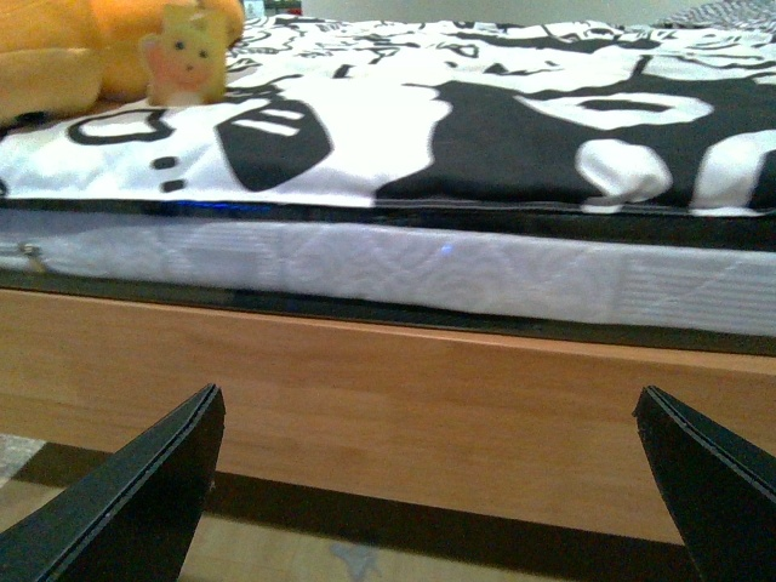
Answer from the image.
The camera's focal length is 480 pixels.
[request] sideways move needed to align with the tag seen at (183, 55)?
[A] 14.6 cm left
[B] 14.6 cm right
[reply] A
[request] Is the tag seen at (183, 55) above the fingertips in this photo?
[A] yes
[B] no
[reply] A
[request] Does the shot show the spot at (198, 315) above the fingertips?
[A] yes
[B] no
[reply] A
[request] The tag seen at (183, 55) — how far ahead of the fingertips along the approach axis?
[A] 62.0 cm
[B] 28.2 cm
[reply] B
